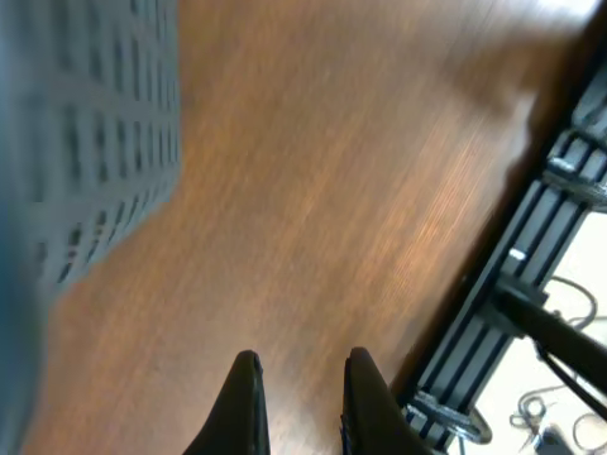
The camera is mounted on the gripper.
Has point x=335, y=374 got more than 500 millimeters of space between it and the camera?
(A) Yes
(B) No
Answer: (B)
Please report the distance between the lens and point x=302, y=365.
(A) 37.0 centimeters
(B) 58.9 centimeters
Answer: (A)
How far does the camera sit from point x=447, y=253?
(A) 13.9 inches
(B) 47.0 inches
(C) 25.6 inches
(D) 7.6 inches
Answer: (A)
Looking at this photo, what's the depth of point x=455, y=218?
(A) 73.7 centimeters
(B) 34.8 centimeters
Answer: (B)
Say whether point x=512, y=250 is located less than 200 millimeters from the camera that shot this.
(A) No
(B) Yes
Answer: (A)
